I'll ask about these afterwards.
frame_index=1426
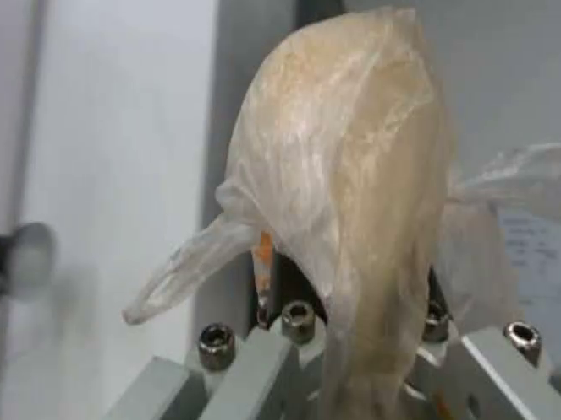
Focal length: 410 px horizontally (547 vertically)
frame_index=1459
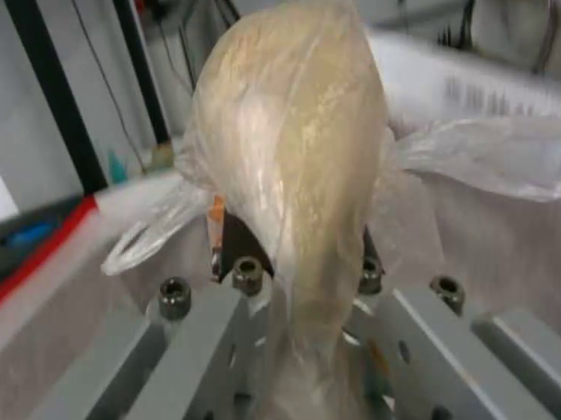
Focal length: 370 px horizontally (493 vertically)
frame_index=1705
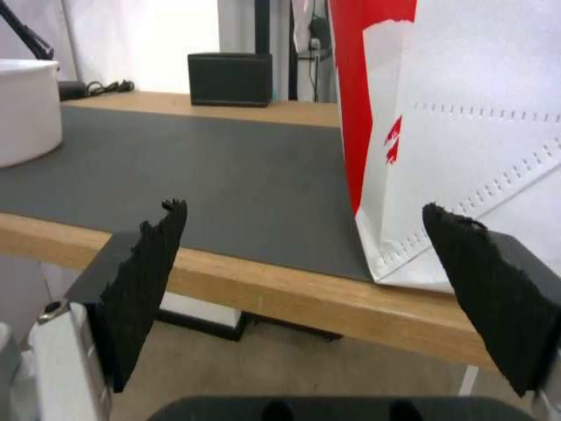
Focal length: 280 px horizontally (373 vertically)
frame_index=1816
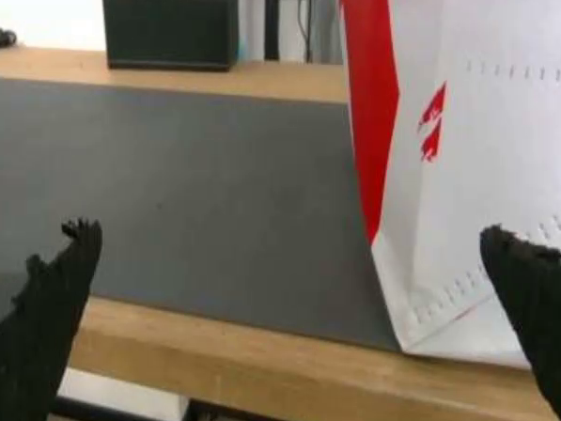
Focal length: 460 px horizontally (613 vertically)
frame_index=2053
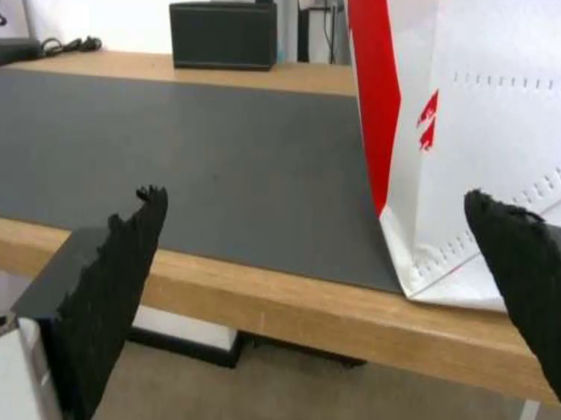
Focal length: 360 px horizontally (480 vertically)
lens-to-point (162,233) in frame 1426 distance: 92.0 cm
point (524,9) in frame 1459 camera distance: 142.4 cm
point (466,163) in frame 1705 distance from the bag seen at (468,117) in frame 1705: 2.1 cm
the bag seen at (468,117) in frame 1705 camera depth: 16.4 cm
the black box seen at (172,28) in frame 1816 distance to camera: 72.0 cm
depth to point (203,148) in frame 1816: 43.5 cm
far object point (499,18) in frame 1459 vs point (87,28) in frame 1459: point (499,18) in frame 1459
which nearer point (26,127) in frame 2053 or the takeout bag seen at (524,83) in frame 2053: the takeout bag seen at (524,83) in frame 2053
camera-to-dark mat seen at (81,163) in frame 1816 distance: 39.8 cm
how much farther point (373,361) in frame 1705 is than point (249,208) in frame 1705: 89.4 cm
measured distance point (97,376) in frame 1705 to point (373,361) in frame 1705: 128.3 cm
